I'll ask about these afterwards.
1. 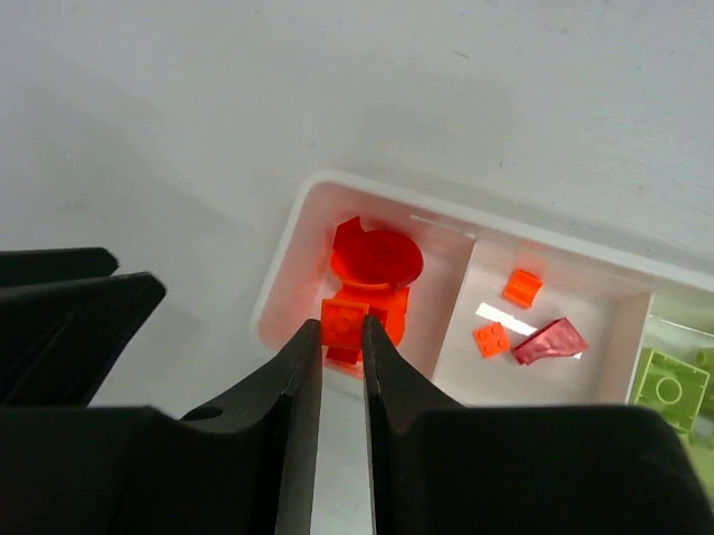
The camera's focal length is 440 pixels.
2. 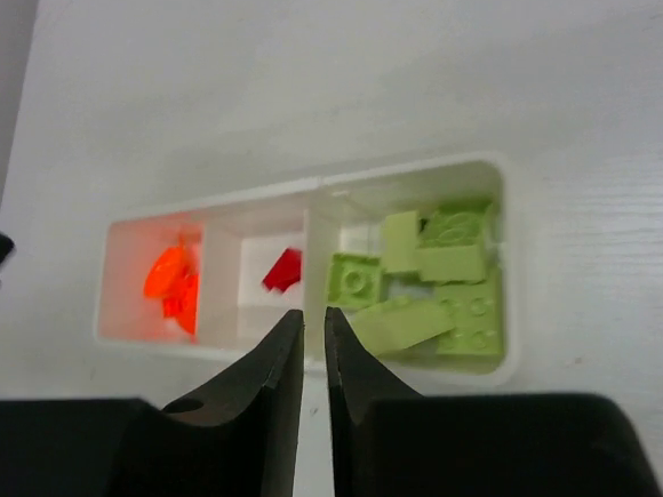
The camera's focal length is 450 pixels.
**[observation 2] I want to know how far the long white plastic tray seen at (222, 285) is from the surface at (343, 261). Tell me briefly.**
Somewhere around 0.102 m.

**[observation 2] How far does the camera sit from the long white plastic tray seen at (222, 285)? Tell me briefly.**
Estimated at 0.317 m.

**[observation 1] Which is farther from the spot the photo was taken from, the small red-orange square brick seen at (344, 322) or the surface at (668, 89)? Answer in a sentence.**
That's the surface at (668, 89).

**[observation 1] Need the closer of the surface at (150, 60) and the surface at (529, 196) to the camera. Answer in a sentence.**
Pretty sure it's the surface at (529, 196).

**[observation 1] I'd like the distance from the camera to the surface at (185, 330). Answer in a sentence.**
I'd say 0.278 m.

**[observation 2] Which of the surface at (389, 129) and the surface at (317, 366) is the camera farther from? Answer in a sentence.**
The surface at (389, 129), it's more distant.

